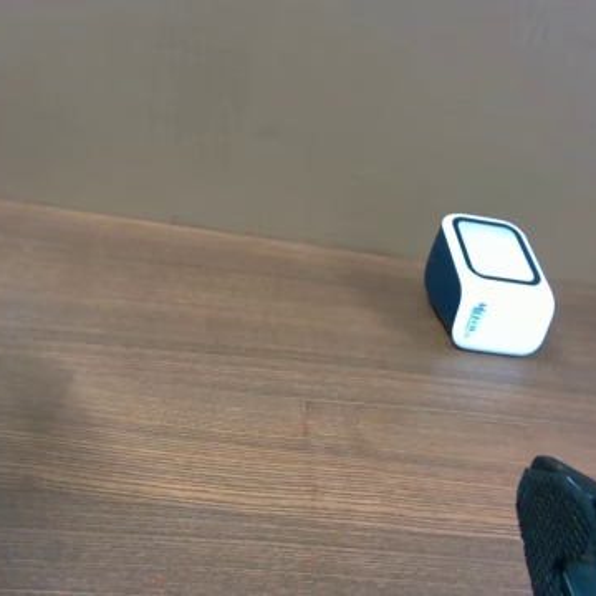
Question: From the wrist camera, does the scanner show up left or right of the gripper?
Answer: Should be right.

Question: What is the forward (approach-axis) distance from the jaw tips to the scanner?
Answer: Approx. 35.2 cm.

